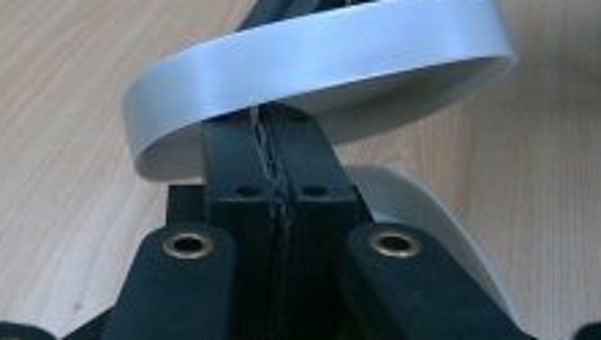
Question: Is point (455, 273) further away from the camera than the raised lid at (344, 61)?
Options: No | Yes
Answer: No

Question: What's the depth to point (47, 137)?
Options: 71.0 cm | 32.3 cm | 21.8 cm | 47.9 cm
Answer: 32.3 cm

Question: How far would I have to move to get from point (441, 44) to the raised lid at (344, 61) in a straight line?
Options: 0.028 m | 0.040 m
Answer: 0.028 m

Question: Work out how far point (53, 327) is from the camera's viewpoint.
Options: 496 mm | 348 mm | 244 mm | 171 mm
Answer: 244 mm

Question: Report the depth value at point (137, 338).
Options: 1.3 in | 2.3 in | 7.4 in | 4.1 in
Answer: 2.3 in

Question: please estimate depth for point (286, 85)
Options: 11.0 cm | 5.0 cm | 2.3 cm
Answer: 11.0 cm

